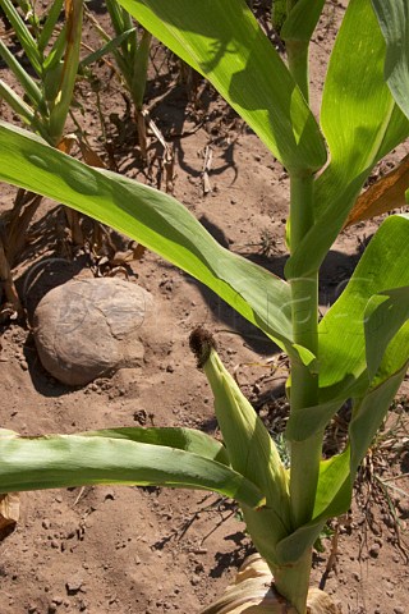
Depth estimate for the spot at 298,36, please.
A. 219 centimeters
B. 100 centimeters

B.

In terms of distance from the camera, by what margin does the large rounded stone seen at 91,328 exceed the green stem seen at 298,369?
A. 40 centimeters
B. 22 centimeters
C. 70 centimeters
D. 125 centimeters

C.

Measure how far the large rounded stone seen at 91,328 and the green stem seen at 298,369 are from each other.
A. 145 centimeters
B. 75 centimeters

B.

